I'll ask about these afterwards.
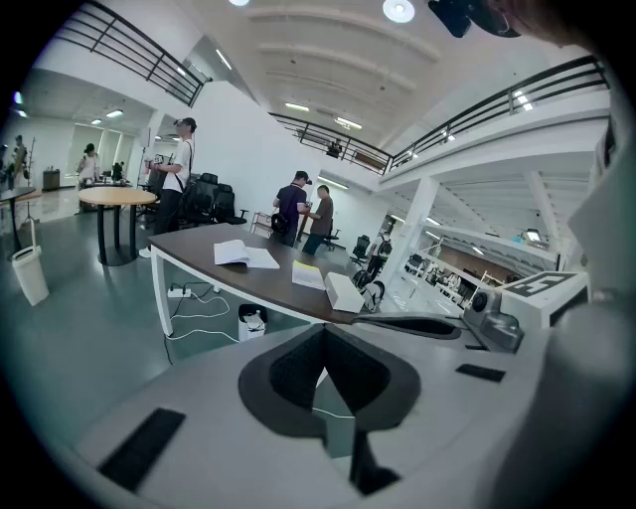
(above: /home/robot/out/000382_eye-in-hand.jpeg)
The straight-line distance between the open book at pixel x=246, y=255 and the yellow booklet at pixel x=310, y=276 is 0.39 metres.
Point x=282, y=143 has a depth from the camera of 2.75 metres.
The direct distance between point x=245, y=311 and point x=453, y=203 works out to 4.15 metres.
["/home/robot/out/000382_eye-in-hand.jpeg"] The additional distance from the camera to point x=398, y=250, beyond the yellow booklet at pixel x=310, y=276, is 1.49 metres.
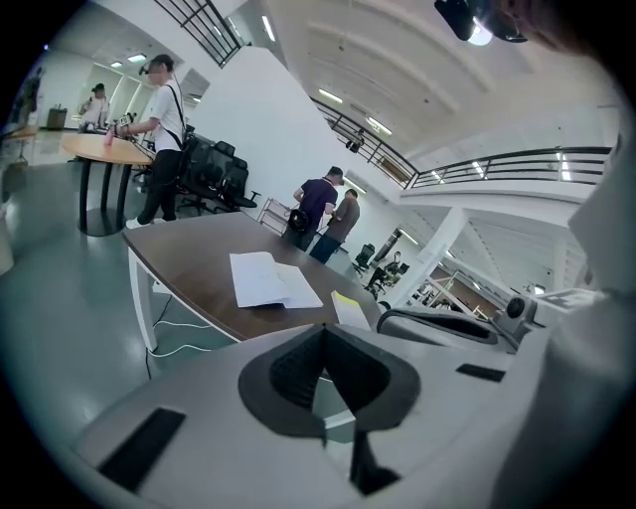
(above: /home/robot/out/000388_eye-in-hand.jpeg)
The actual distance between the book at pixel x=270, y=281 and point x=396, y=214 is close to 5.93 metres.
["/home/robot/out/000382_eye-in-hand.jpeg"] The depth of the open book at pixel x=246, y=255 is 0.75 metres.
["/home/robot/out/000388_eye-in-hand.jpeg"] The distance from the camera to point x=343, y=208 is 2.00 metres.
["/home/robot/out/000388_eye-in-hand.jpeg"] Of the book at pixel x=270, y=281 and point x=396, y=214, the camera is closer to the book at pixel x=270, y=281.
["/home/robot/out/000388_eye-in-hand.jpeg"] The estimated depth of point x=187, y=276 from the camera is 0.34 metres.
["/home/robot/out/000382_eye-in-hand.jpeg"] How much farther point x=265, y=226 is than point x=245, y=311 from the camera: 1.87 metres.
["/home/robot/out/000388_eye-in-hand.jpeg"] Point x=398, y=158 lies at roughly 4.05 metres from the camera.
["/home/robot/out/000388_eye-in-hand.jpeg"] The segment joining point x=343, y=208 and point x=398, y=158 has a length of 3.86 metres.
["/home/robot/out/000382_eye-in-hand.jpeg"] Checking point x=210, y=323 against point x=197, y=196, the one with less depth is point x=210, y=323.
